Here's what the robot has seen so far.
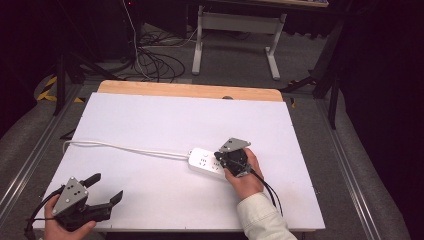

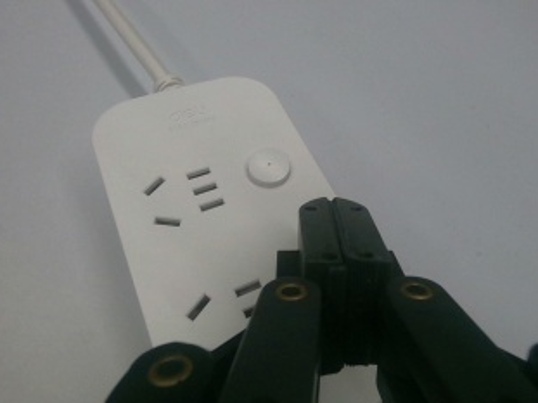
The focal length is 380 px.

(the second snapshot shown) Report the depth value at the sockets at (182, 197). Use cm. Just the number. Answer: 12
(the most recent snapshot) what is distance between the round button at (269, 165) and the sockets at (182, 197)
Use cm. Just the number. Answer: 3
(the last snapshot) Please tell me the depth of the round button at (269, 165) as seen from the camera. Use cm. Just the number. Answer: 13
